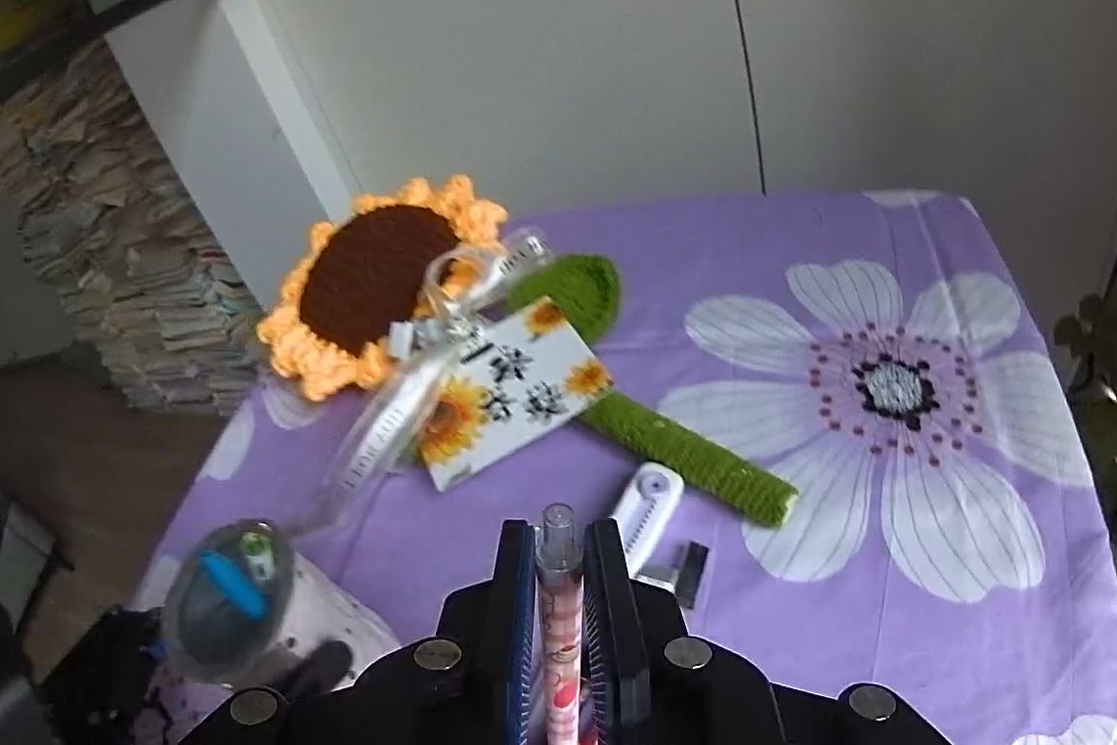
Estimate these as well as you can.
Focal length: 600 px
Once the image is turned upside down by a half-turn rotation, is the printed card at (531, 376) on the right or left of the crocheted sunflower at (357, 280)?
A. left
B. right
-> A.
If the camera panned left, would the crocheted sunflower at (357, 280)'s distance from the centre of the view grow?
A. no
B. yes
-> A.
